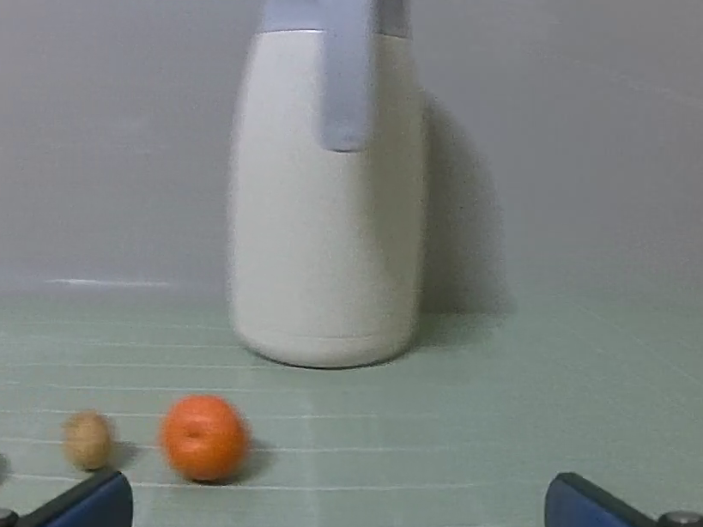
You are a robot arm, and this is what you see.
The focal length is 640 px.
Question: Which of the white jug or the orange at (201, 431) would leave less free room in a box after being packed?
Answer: the white jug

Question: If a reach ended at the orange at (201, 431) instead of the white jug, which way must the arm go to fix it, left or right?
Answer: right

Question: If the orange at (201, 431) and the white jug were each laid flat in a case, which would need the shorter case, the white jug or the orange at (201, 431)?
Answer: the orange

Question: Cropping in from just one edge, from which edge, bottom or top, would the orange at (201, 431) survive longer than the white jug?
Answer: top

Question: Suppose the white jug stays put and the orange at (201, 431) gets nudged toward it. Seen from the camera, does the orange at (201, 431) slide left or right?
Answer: right

